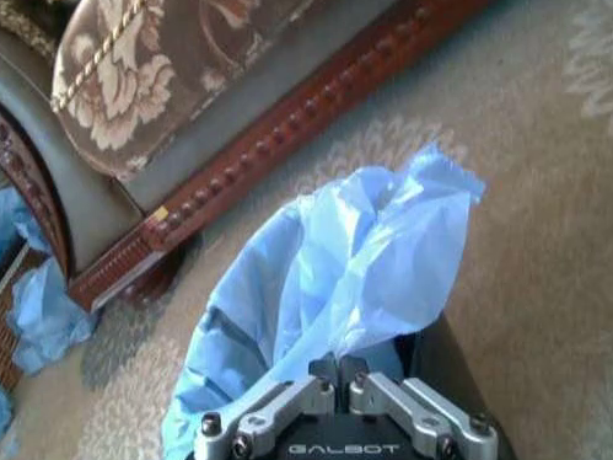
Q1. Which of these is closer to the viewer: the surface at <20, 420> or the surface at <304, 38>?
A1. It's the surface at <304, 38>.

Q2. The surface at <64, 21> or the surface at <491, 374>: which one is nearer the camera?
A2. Closer: the surface at <491, 374>

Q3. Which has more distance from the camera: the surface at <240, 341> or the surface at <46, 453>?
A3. The surface at <46, 453> is the more distant one.

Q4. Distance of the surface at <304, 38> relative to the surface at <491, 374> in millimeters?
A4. roughly 518 mm

